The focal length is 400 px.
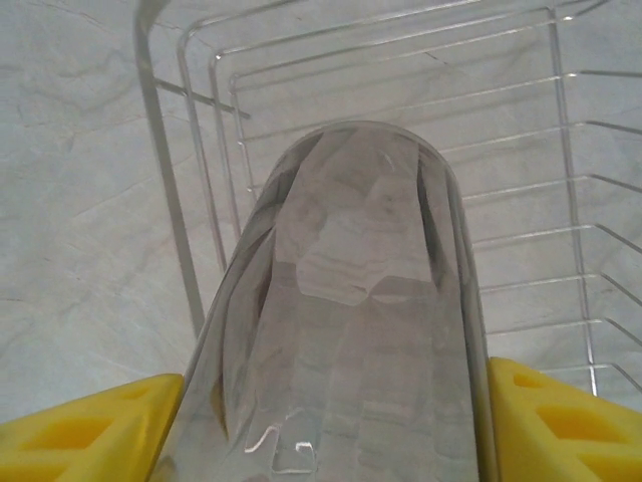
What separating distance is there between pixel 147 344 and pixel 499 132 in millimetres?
293

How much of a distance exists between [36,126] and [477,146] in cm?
31.2

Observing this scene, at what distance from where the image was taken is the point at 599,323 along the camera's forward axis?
271mm

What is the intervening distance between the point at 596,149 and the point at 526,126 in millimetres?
48

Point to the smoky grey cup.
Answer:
(351, 302)

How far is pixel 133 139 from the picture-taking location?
0.278m

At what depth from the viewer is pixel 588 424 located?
6.6cm

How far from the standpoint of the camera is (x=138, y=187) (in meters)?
0.283

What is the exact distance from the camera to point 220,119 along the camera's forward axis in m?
0.273

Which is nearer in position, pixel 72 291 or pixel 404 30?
pixel 404 30

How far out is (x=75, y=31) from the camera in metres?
0.272

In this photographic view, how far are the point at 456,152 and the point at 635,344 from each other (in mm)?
184

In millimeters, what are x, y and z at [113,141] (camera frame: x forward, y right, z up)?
(280, -144, 72)

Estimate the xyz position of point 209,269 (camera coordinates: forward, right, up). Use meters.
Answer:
(0.286, -0.077, -0.020)

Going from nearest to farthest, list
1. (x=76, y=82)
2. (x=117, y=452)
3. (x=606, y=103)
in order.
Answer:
1. (x=117, y=452)
2. (x=606, y=103)
3. (x=76, y=82)

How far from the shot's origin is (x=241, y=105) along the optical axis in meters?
0.270

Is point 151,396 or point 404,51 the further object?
point 404,51

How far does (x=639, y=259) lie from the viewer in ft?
0.866
